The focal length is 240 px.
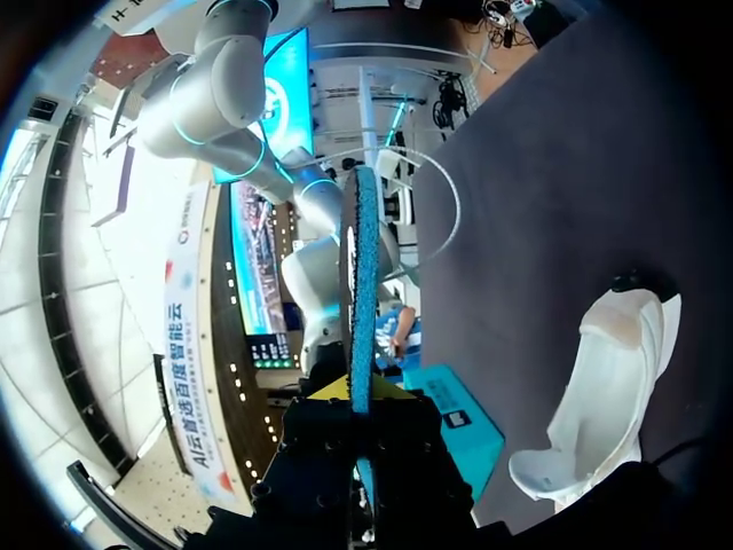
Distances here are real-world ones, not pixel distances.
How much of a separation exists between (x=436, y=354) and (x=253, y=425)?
738.0 cm

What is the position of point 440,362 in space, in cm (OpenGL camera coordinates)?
(25.4, -27.5, -75.4)

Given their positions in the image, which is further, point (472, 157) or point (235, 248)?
point (235, 248)

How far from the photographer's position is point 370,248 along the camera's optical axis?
69 mm

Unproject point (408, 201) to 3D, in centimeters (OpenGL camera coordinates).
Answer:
(54.2, 98.6, -286.0)

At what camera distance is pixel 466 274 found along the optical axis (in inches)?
21.22

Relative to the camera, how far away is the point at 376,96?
7.657 feet

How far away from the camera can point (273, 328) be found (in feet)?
24.997

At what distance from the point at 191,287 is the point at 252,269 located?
2095 mm

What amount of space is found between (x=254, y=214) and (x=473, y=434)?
307.79 inches

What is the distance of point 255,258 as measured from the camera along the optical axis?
712.7cm

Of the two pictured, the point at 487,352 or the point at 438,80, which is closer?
the point at 487,352

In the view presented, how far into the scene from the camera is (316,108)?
9.809ft

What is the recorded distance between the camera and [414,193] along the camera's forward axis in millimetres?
904

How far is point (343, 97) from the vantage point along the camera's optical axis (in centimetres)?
279.5

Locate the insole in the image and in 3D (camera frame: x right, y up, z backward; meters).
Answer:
(363, 298), at (0.000, -0.005, -0.072)

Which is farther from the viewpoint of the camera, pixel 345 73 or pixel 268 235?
pixel 268 235

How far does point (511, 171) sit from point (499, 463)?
0.564m
